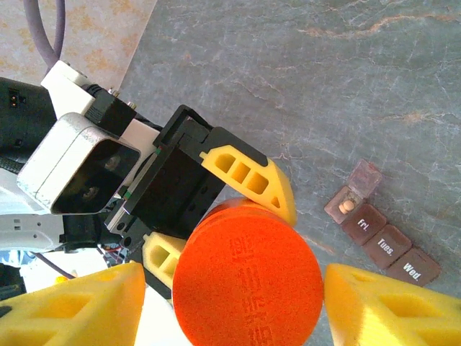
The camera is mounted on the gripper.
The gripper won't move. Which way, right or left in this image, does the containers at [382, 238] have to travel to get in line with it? left
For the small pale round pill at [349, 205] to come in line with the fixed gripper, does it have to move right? nope
